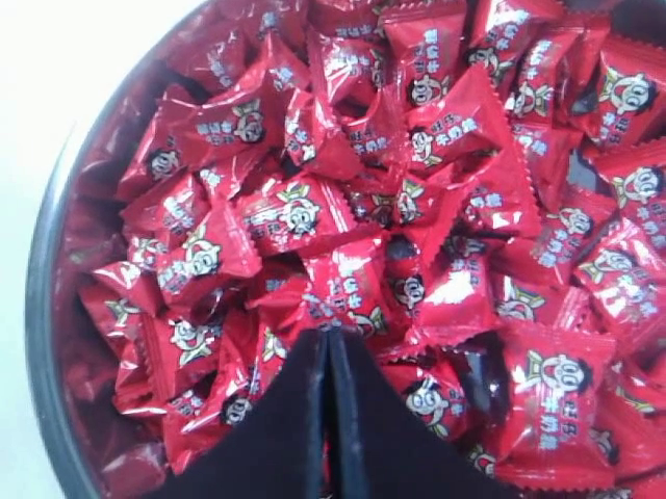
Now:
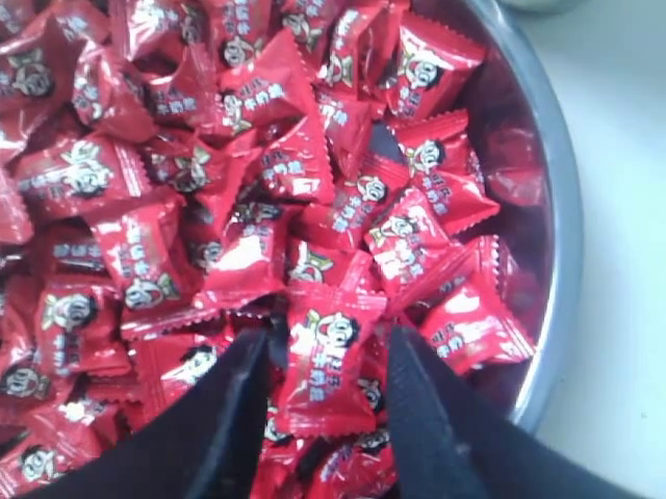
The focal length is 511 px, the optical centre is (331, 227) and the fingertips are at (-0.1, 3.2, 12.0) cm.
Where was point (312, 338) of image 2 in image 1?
[538, 380]
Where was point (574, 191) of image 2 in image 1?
out of view
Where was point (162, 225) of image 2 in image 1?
[373, 259]
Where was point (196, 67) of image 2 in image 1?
[387, 107]
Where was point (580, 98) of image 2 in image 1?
out of view
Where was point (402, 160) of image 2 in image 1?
[605, 190]
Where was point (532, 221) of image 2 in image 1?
out of view
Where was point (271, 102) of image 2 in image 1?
[463, 136]
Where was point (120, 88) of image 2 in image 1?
[333, 130]
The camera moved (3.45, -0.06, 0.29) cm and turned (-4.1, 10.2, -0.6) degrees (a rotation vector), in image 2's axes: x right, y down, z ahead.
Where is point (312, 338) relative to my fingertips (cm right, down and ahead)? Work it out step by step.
In image 1: (538, 380)
Lens distortion: small
Corrected for the turn = (538, 380) rotated by (4.1, -10.2, 0.6) degrees = (434, 336)
Disparity in x = 434 - 312 = 122 px
Pixels from centre = 434 - 331 = 103 px
Depth = (focal length * move right - pixels from centre * move ahead) / disparity = (511 * 3.45 - 103 * 0.29) / 122 = (1762.95 - 29.87) / 122 = 1733.08 / 122 = 14.2 cm
Right of the camera = (x - centre x) * depth / focal length = (312 - 331) * 14.2 / 511 = -0.5 cm
Down from the camera = (y - centre y) * depth / focal length = (338 - 227) * 14.2 / 511 = 3.1 cm
From the fingertips = (right, down, depth) - fingertips = (-0.5, 3.1, 14.2) - (-0.1, 3.2, 12.0) = (-0.4, -0.1, 2.2) cm
If I closed now, would that point be between the fingertips? no
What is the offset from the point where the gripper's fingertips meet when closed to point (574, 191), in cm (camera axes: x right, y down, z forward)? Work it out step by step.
In image 1: out of view, so can't triangulate
Depth by eye ~ 14.6 cm
Right of the camera = (x - centre x) * depth / focal length = (574 - 331) * 14.6 / 511 = 6.9 cm
Down from the camera = (y - centre y) * depth / focal length = (191 - 227) * 14.6 / 511 = -1.0 cm
From the fingertips = (right, down, depth) - fingertips = (6.9, -1.0, 14.6) - (-0.1, 3.2, 12.0) = (7.0, -4.2, 2.6) cm
If I closed now, would that point be between the fingertips? no
